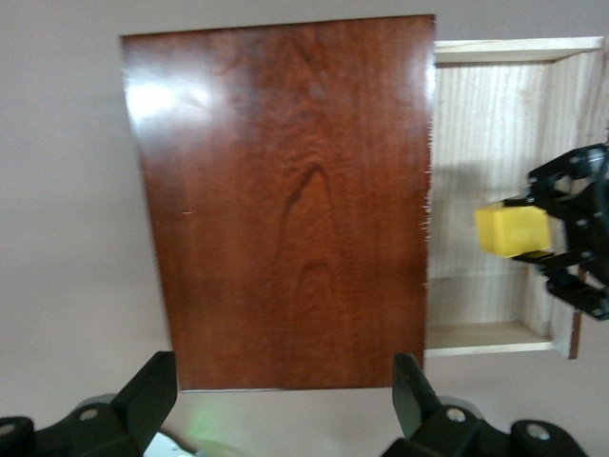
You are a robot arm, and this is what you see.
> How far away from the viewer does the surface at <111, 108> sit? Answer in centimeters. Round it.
It's 52 cm away.
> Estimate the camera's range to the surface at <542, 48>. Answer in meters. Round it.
About 0.33 m.
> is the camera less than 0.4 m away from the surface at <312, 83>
yep
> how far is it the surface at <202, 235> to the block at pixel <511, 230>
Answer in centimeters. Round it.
Approximately 31 cm.
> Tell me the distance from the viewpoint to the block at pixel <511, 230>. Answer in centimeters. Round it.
That's 37 cm.
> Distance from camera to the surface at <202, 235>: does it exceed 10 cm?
yep
